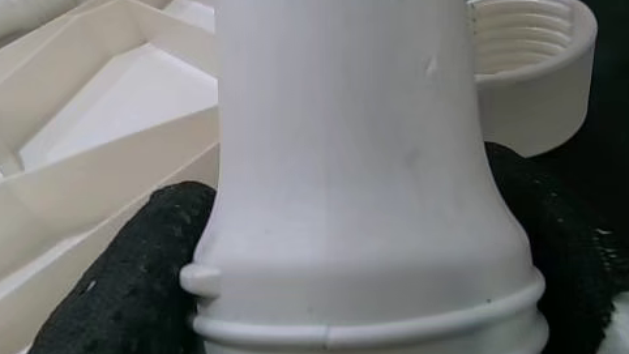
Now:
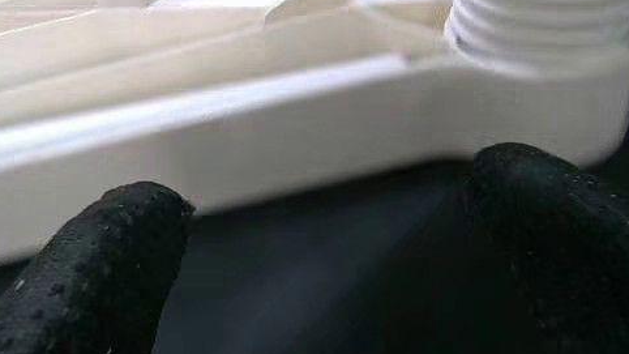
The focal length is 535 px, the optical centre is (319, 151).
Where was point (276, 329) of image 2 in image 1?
out of view
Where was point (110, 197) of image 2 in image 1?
on the gripper
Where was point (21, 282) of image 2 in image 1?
on the gripper
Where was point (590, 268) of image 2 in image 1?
on the gripper
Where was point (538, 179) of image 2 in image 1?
on the gripper
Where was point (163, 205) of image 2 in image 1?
on the gripper
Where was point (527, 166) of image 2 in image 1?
on the gripper
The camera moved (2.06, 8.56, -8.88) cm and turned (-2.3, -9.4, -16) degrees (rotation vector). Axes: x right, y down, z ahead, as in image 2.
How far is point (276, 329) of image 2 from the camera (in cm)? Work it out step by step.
In image 1: out of view, so can't triangulate
Depth ≈ 13.1 cm
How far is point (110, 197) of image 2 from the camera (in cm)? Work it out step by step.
In image 1: it moves with the camera, so can't triangulate
Depth ≈ 8.8 cm
